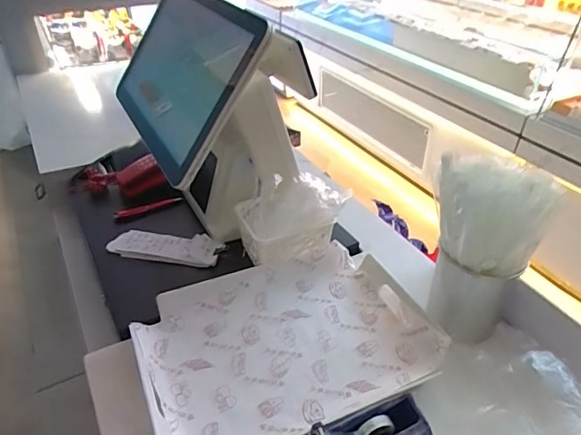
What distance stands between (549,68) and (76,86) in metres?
1.891

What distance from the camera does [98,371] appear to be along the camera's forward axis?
61.2 centimetres

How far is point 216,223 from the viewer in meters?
0.804

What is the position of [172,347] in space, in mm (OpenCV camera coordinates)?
(-162, 178, 637)

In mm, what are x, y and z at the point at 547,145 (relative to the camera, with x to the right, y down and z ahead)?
(1017, -285, 1821)

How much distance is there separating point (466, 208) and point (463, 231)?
1.27 inches

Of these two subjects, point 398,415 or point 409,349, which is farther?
point 409,349

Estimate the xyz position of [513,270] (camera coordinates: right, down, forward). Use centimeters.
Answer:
(27.5, 6.5, 56.8)

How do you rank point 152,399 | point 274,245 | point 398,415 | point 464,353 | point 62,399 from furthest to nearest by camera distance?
1. point 62,399
2. point 274,245
3. point 464,353
4. point 152,399
5. point 398,415

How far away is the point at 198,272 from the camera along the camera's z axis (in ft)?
2.482

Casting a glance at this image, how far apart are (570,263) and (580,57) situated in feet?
2.575

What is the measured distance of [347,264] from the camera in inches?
30.74

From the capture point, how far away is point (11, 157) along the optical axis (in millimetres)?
2482

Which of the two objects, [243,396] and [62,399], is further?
[62,399]

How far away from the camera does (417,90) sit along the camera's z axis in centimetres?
229.5

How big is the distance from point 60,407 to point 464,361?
1.362 metres

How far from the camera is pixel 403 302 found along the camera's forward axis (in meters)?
0.698

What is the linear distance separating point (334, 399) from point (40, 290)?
5.488 feet

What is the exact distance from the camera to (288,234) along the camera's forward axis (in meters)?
0.711

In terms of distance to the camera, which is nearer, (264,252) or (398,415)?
(398,415)

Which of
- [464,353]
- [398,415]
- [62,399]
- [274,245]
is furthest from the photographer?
[62,399]

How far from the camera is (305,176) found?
74.9 centimetres

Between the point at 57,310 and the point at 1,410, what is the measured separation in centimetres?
35.2
